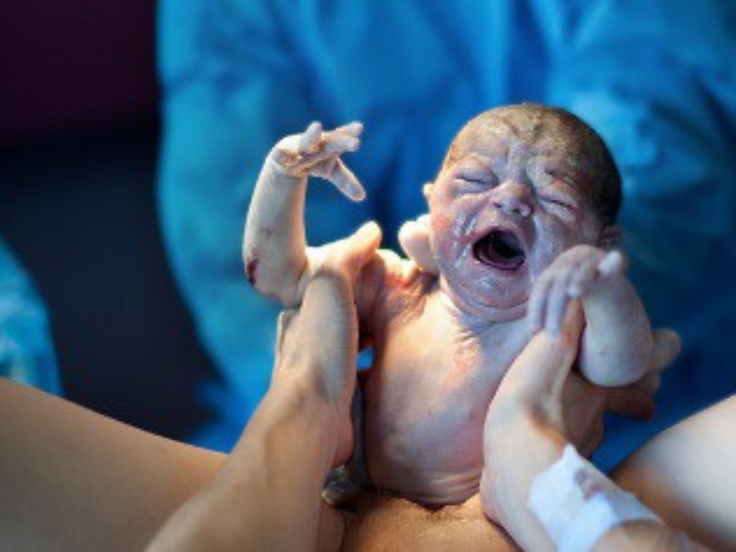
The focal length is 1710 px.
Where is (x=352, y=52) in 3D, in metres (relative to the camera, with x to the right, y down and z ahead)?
(-0.02, -0.23, 1.77)

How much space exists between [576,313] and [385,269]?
7.4 inches

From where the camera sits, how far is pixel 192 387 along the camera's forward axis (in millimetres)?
2422

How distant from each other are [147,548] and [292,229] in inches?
11.2

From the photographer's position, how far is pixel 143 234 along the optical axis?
284 centimetres

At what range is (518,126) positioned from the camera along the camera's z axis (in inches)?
46.0

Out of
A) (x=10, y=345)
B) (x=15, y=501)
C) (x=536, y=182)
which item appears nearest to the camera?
(x=15, y=501)

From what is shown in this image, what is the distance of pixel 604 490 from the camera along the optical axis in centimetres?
95

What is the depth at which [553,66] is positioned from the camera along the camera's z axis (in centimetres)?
177

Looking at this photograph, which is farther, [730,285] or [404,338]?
[730,285]

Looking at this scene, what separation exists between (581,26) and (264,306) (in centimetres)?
43

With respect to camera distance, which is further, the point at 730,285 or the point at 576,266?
the point at 730,285

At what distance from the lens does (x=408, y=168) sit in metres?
1.78

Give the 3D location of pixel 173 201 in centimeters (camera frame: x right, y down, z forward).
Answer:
(-20, -8, 175)

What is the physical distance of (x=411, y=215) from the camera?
1.75m

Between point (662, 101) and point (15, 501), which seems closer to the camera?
point (15, 501)

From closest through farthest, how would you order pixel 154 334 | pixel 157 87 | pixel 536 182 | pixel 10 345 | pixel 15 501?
pixel 15 501 → pixel 536 182 → pixel 10 345 → pixel 154 334 → pixel 157 87

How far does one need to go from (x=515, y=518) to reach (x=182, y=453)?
0.21 metres

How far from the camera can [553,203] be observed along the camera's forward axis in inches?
45.1

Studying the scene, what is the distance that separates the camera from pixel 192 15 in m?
1.79

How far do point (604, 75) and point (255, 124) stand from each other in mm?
351

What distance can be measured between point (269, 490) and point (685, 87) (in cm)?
82

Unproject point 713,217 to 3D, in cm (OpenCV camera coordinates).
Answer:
(32, -5, 158)
